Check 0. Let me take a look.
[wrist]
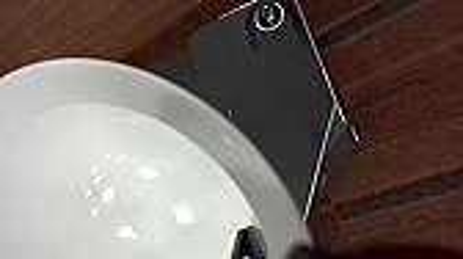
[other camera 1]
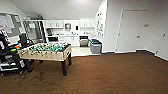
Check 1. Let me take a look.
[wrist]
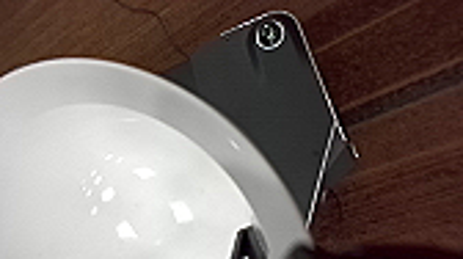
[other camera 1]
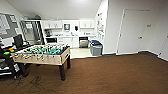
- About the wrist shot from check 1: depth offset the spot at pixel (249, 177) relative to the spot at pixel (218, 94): -35.4 centimeters
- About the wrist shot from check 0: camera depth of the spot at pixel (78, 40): 100.8 centimeters
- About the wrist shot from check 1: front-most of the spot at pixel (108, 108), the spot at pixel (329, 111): The spot at pixel (108, 108)
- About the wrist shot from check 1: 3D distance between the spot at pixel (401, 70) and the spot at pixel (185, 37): 62.9 centimeters
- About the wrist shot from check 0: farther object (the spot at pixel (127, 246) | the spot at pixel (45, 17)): The spot at pixel (45, 17)
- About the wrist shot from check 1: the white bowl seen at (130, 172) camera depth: 17.1 centimeters
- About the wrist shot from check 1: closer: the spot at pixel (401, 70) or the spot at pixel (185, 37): The spot at pixel (401, 70)
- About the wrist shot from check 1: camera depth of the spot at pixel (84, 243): 16.5 centimeters
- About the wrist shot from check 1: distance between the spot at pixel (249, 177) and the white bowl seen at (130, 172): 8.7 centimeters
